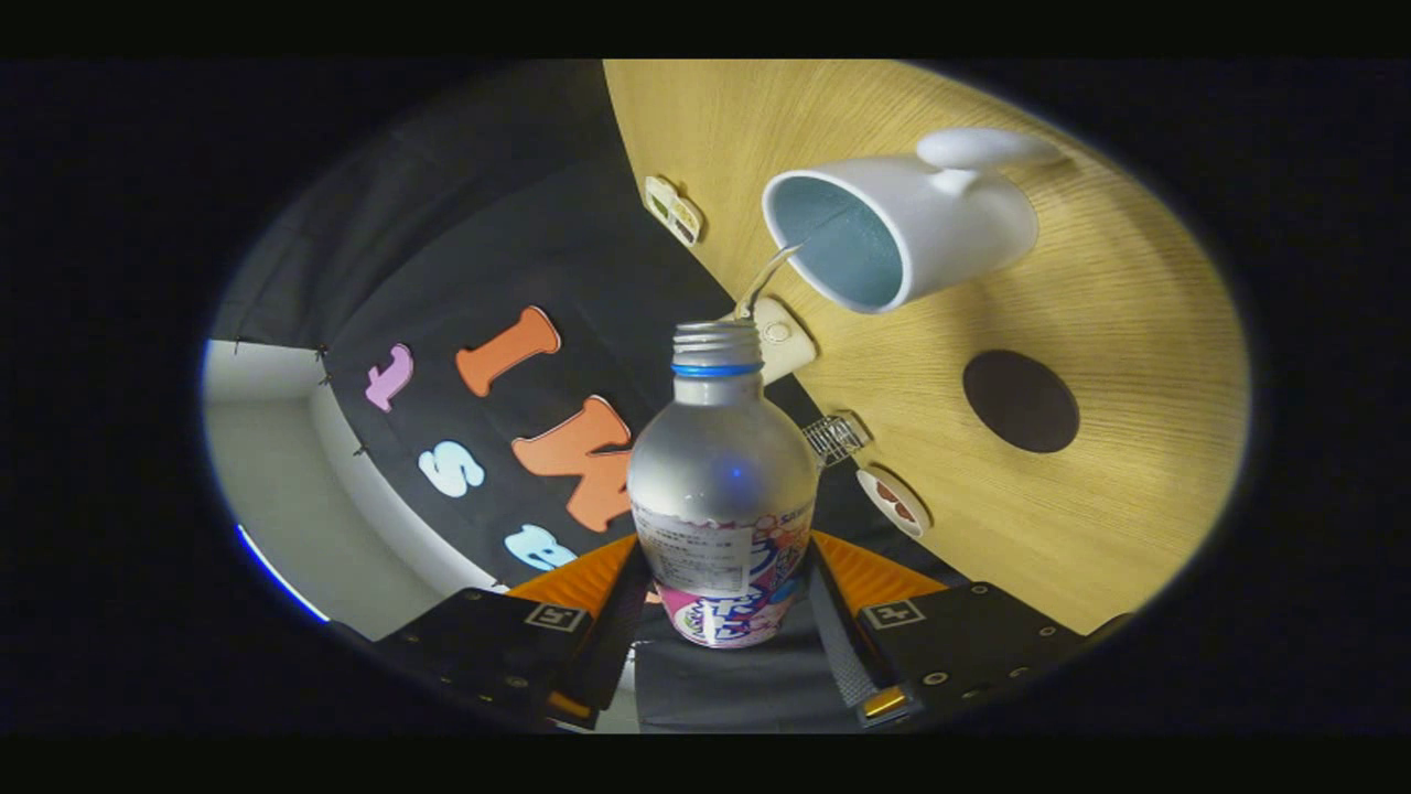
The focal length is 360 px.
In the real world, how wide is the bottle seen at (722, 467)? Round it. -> About 6 cm.
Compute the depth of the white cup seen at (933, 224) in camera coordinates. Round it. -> About 8 cm.
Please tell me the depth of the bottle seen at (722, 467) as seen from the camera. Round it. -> About 9 cm.
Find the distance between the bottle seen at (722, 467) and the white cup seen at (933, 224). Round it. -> About 10 cm.
